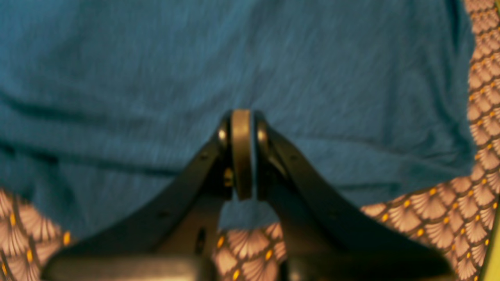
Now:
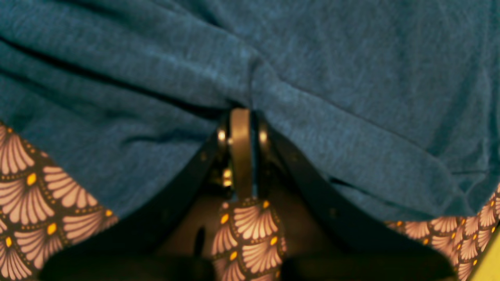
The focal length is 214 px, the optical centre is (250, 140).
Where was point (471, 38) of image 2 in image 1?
[386, 52]
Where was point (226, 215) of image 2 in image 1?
[221, 238]
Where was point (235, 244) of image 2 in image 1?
[235, 263]
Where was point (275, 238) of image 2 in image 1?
[269, 252]
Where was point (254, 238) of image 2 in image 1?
[250, 254]
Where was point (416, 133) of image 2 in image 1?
[366, 135]
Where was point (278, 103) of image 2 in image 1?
hidden
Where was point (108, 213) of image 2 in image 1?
hidden
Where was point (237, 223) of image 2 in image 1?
[232, 244]
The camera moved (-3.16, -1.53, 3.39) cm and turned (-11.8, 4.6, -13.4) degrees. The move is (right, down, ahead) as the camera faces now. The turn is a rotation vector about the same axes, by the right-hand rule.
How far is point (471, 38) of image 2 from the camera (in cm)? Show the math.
Same point in image 1: (386, 52)
Lens distortion: small
Without the rotation = (386, 52) rotated by (11.8, -4.6, 13.4) degrees = (397, 37)
Parallax in x = 397 − 471 = -74 px
Pixels from centre = 397 − 250 = 147 px
Depth = (focal length × move right − pixels from centre × move ahead) ÷ parallax = (214 × (-3.16) − 147 × 3.39) ÷ (-74) = (-676.24 − 498.33) ÷ (-74) = -1174.57 ÷ (-74) = 15.9 cm
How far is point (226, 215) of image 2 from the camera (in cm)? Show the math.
Same point in image 1: (221, 238)
Lens distortion: small
Without the rotation = (221, 238) rotated by (11.8, -4.6, 13.4) degrees = (190, 180)
Parallax in x = 190 − 226 = -36 px
Pixels from centre = 190 − 250 = -60 px
Depth = (focal length × move right − pixels from centre × move ahead) ÷ parallax = (214 × (-3.16) − (-60) × 3.39) ÷ (-36) = (-676.24 − (-203.4)) ÷ (-36) = -472.84 ÷ (-36) = 13.1 cm
